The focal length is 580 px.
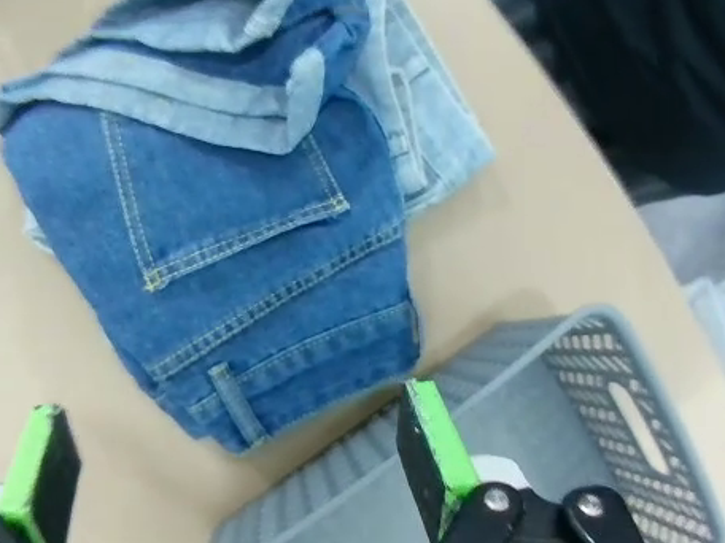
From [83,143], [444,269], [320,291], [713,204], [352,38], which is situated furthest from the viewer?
[713,204]

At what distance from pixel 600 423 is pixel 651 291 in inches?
5.00

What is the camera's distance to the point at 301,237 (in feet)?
1.15

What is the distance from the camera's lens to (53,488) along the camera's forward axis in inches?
3.78

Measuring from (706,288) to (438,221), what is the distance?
3.905 feet

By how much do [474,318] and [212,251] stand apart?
0.20 meters

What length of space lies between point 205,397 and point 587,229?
0.31 metres

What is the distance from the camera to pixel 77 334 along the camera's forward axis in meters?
0.37

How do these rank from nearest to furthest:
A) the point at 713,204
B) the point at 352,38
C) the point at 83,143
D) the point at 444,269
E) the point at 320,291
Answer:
the point at 83,143, the point at 352,38, the point at 320,291, the point at 444,269, the point at 713,204

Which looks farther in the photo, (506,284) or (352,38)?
(506,284)

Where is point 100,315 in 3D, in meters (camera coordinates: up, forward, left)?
(-0.026, 0.308, 0.150)

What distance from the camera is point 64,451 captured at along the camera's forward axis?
10.7 cm

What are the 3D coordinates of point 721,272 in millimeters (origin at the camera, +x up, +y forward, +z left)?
(-6, 1472, -1053)

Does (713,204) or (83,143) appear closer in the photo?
(83,143)

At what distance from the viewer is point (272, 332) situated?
0.35 meters

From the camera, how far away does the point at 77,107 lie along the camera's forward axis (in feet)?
1.00

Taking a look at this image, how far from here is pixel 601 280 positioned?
439 millimetres

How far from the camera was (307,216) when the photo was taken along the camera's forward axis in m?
0.35

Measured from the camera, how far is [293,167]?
35.4cm

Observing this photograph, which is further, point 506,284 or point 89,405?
point 506,284

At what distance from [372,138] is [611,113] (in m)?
0.30

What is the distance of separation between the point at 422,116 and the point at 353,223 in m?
0.10

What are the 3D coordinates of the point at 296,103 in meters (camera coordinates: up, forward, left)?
(0.094, 0.314, 0.037)
